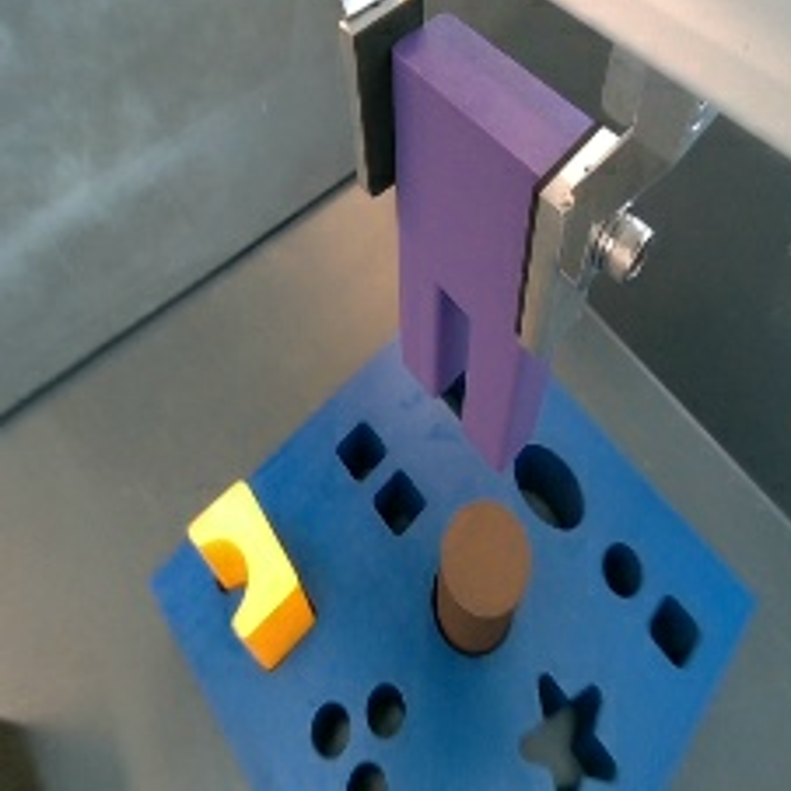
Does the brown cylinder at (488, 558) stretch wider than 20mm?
Yes
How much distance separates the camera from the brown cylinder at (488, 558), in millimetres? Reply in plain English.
The depth of the brown cylinder at (488, 558) is 243mm.
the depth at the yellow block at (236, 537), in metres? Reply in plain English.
The depth of the yellow block at (236, 537) is 0.243m.
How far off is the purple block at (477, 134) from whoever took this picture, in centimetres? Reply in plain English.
The purple block at (477, 134) sits 12.5cm from the camera.
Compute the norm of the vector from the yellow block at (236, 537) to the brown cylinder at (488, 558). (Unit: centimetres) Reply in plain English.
As the crow flies, the yellow block at (236, 537) to the brown cylinder at (488, 558) is 11.3cm.
